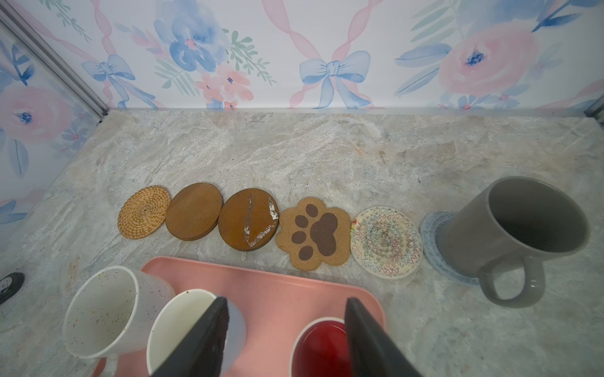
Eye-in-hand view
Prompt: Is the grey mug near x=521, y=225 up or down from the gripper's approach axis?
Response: Move down.

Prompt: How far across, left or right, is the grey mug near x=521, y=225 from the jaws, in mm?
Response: It comes to 279mm right.

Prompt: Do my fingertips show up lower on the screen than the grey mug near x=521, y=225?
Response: Yes.

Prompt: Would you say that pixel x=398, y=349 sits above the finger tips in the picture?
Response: No.

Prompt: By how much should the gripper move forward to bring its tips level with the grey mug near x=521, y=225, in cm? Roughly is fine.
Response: Around 15cm to go.

